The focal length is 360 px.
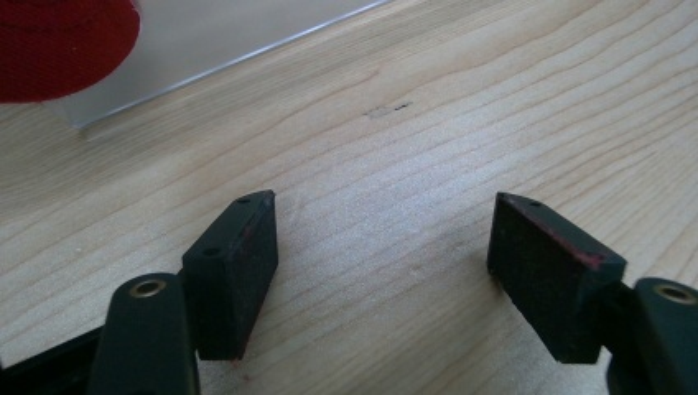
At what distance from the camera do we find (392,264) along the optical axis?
0.149 meters

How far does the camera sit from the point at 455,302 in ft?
0.476

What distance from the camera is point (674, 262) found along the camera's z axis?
6.19 inches
